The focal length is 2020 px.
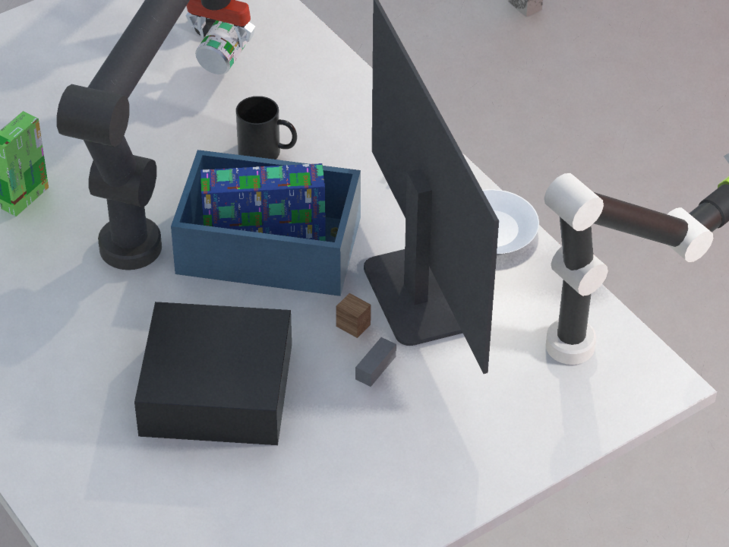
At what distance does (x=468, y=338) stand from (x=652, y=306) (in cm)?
143.1

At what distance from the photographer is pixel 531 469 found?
3.298 metres

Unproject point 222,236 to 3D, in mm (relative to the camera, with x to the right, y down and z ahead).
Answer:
(-246, -64, 3510)

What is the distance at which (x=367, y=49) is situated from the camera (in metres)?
5.336

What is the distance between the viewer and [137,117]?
389.1 cm

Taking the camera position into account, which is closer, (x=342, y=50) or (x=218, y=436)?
(x=218, y=436)

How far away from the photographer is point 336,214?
368.9 centimetres

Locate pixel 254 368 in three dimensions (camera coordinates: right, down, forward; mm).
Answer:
(-181, 157, 3327)

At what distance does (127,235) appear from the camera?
11.719 ft

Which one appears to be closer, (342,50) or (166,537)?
(166,537)

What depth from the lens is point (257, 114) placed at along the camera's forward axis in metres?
3.810

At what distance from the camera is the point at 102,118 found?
128.43 inches

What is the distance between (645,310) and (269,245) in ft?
4.730

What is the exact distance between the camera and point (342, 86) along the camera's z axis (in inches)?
155.83

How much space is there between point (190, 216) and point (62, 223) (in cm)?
25.3

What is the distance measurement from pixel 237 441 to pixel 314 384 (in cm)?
17.9

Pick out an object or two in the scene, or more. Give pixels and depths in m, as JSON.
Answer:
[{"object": "block", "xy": [353, 315], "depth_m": 3.462}]

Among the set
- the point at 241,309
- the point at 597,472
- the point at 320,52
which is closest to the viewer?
the point at 241,309
